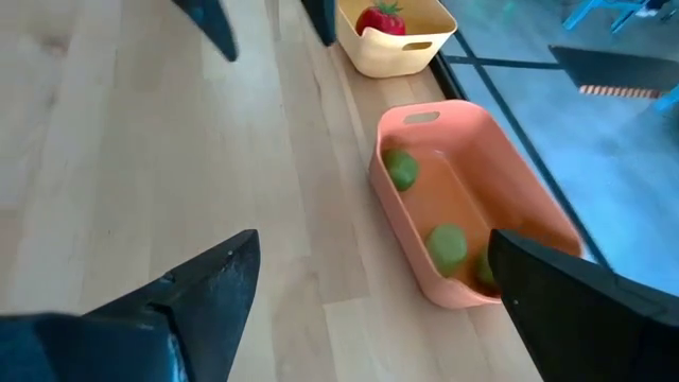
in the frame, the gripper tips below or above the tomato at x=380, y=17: below
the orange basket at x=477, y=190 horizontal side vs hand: right
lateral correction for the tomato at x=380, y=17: right
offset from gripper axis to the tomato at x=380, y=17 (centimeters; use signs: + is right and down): [4, -11]
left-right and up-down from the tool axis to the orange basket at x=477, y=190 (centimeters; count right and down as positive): [15, 8]
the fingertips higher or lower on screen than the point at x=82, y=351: higher
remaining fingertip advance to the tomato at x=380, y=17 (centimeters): 42
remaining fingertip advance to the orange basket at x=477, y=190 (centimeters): 28
